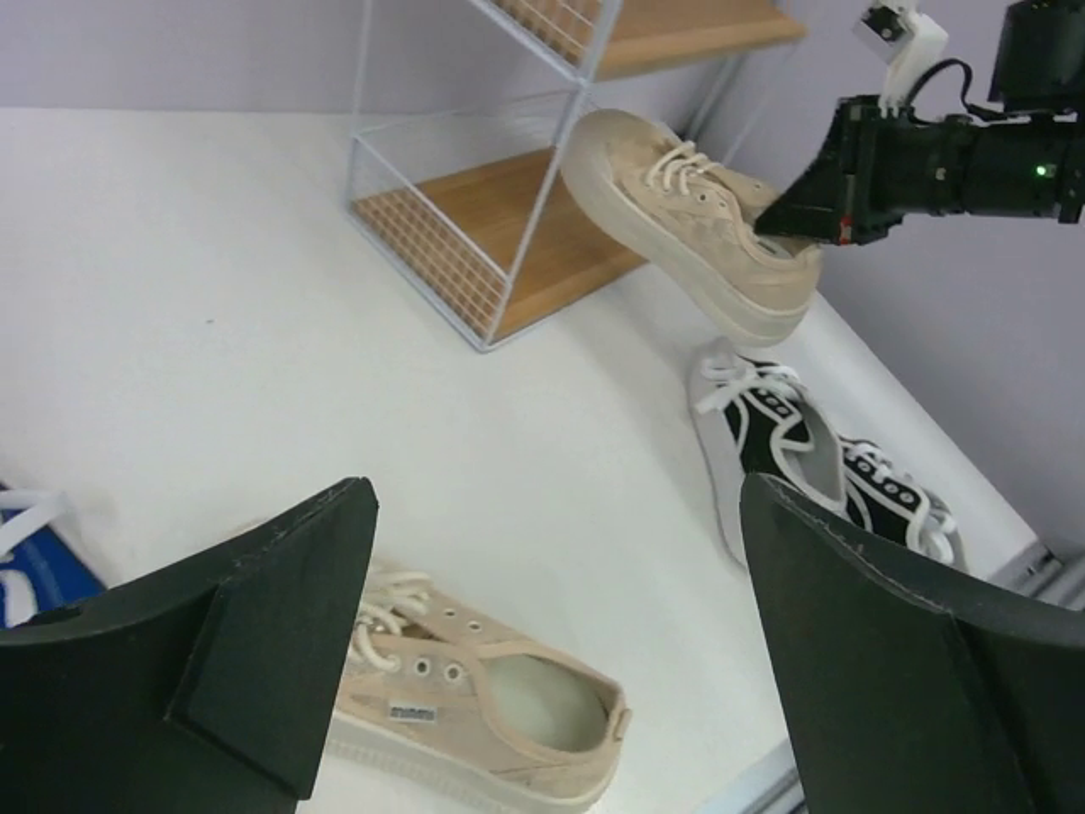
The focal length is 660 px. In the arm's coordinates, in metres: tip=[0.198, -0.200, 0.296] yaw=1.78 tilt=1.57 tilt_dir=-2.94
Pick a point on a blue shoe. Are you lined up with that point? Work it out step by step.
Blue shoe: at (43, 577)
Where the gripper would land if lowered vertically: (395, 746)
Error right in the image ≈ -0.176 m
Error up in the image ≈ 0.056 m
Image right, in the arm's axes = (cos(yaw), sin(yaw)) = (cos(1.78), sin(1.78)) = (-0.208, 0.978)
Image up, in the arm's axes = (-sin(yaw), cos(yaw)) = (-0.978, -0.208)
Move = error right × image right + error up × image up = -0.176 × (-0.208, 0.978) + 0.056 × (-0.978, -0.208) = (-0.018, -0.184) m
Target = tip + move = (0.198, -0.200) + (-0.018, -0.184) = (0.180, -0.384) m
Distance to move = √((-0.018)² + (-0.184)²) = 0.185 m
Lined up (within 0.02 m)? 0.185 ≥ 0.02, so no
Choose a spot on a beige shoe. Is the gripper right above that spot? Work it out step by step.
Beige shoe: at (458, 704)
Where the gripper would land if lowered vertically: (395, 746)
Error right in the image ≈ 0.023 m
Error up in the image ≈ 0.012 m
Image right, in the arm's axes = (cos(yaw), sin(yaw)) = (cos(1.78), sin(1.78)) = (-0.208, 0.978)
Image up, in the arm's axes = (-sin(yaw), cos(yaw)) = (-0.978, -0.208)
Move = error right × image right + error up × image up = 0.023 × (-0.208, 0.978) + 0.012 × (-0.978, -0.208) = (-0.017, 0.020) m
Target = tip + move = (0.198, -0.200) + (-0.017, 0.020) = (0.181, -0.180) m
Distance to move = √((-0.017)² + 0.020²) = 0.026 m
Lined up (within 0.02 m)? 0.026 ≥ 0.02, so no
